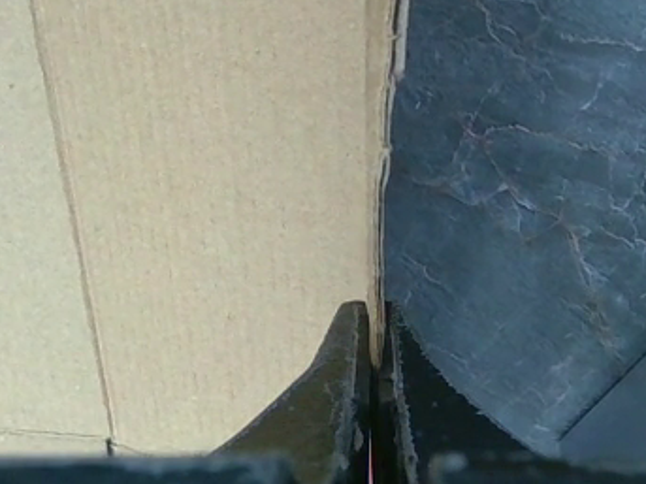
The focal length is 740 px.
**What distance is point x=475, y=179 from the camera at?**
18.4 cm.

**What distance is point x=206, y=98 from the camera at?**
18.2 cm.

**What distance is point x=351, y=96 from the camera at?**
17.9 cm.

**What distance is point x=577, y=422 from the camera at?**
20.3 cm.

**What distance is point x=530, y=49 from the camera at?**
17.1 cm.

**What distance is point x=298, y=130 from the camera at?**
18.3 cm.

